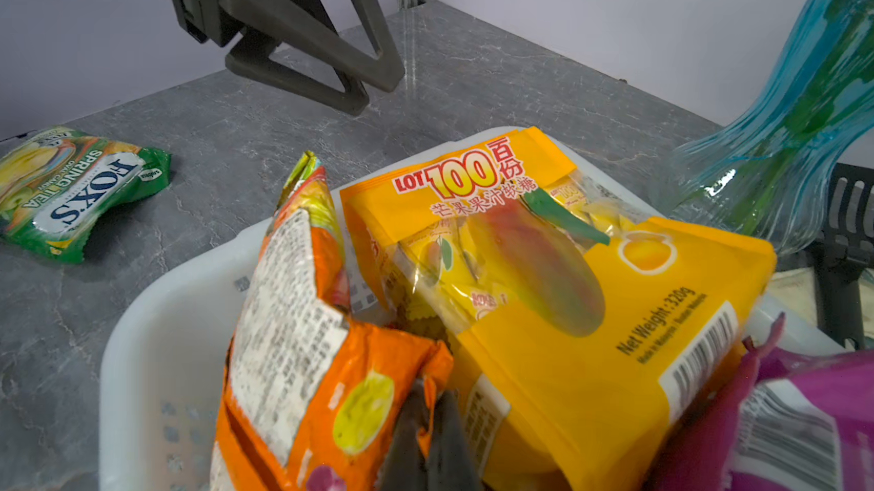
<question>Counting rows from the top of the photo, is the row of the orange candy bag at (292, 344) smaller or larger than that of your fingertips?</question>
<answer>smaller</answer>
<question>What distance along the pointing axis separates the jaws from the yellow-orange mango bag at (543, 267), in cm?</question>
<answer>5.3 cm</answer>
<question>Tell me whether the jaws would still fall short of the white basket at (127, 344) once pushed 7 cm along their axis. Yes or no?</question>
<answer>no</answer>
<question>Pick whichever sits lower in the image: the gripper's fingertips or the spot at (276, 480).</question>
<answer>the spot at (276, 480)</answer>
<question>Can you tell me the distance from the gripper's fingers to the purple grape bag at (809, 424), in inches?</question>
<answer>4.6 in</answer>
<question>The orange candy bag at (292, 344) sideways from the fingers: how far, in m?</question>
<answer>0.031 m left</answer>
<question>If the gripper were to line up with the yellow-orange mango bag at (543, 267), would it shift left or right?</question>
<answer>right</answer>
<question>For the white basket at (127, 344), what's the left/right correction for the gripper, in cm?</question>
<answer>12.4 cm left</answer>
